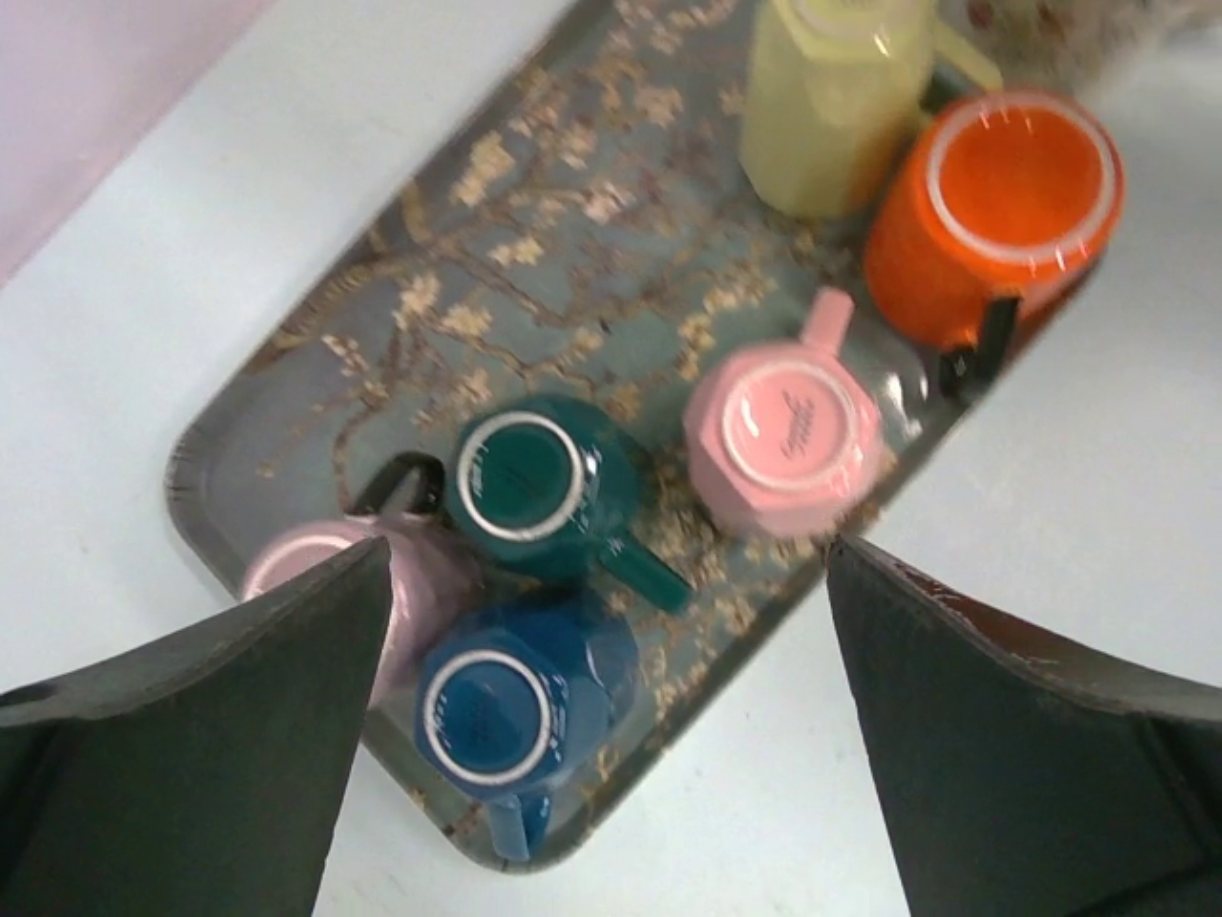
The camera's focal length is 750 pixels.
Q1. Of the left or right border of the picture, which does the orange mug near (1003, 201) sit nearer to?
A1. right

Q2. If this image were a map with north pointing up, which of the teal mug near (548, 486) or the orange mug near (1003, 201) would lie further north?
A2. the orange mug

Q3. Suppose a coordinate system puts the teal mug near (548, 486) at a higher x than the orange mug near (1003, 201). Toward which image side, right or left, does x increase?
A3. left

